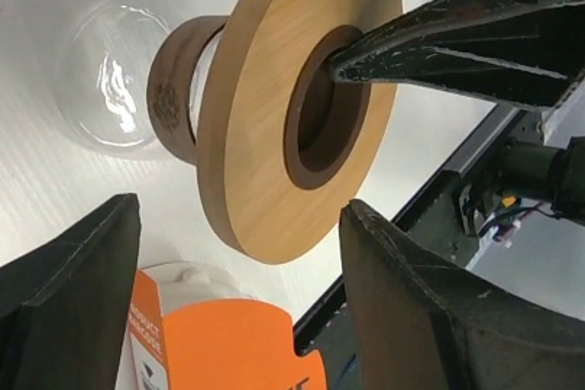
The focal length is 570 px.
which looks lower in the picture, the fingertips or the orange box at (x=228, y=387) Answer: the orange box at (x=228, y=387)
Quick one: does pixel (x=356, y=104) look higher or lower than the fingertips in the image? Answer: higher
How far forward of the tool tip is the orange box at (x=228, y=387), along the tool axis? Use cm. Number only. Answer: 2.4
